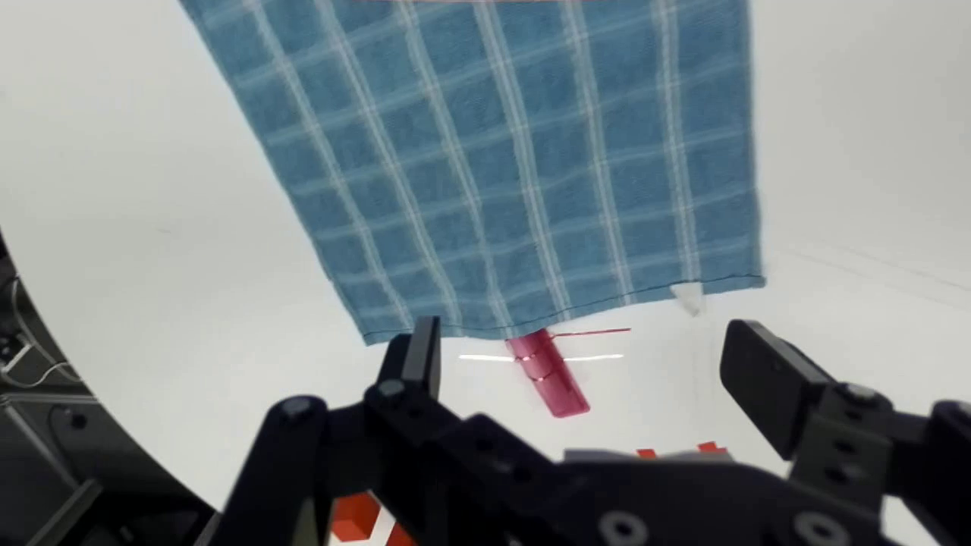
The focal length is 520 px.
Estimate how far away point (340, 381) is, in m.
0.611
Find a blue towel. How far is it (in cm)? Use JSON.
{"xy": [507, 141], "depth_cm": 41.9}
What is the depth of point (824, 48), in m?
0.355
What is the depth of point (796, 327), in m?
0.470
